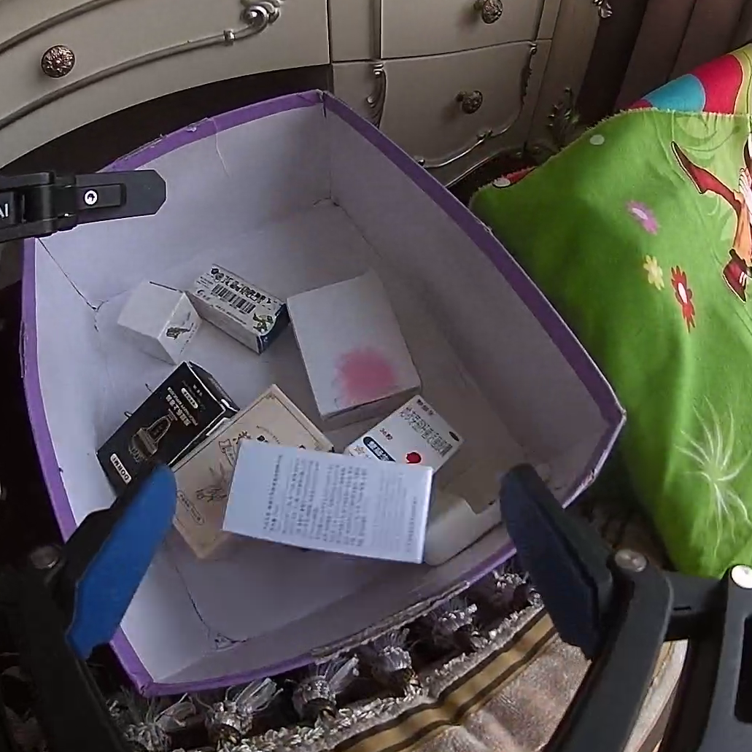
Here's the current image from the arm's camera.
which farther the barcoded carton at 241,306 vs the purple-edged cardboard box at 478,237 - The barcoded carton
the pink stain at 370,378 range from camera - 10.6 inches
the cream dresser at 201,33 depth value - 11.3 inches
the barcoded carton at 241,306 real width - 1.5 inches
